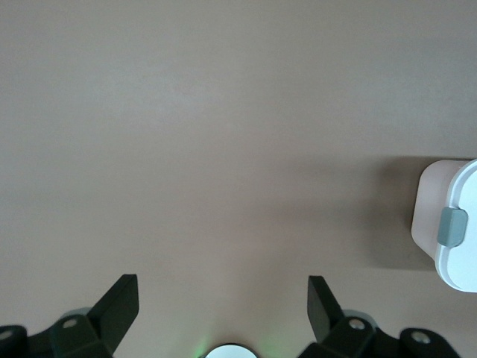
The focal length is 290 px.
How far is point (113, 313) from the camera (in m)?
0.12
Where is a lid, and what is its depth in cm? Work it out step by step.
Pixel: (456, 255)
Edges: (456, 174), (456, 289)
Apparent size = 289 − 174 = 115 px
Physical size ≈ 20.0 cm
Distance = focal length × physical size / apparent size = 290 × 20.0 / 115 = 50.4 cm
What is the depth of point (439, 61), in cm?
56.9
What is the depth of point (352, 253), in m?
0.65
